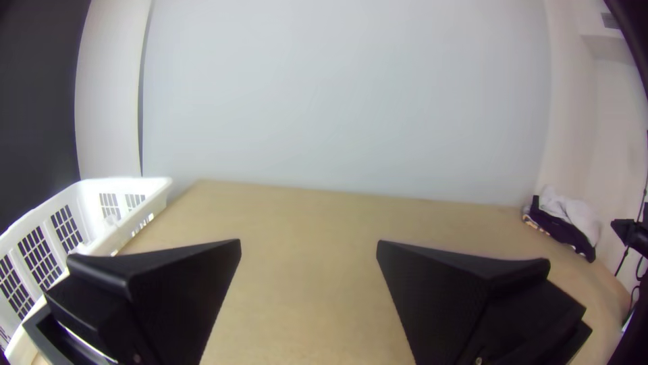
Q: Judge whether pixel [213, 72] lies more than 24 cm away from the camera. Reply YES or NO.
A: YES
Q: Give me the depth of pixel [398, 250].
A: Around 8.6 cm
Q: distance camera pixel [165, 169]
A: Around 72.6 cm
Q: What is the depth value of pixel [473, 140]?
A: Around 68.2 cm
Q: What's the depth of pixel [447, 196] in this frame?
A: Around 76.7 cm
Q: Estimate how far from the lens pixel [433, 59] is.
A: Around 56.7 cm
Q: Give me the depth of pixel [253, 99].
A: Around 63.7 cm
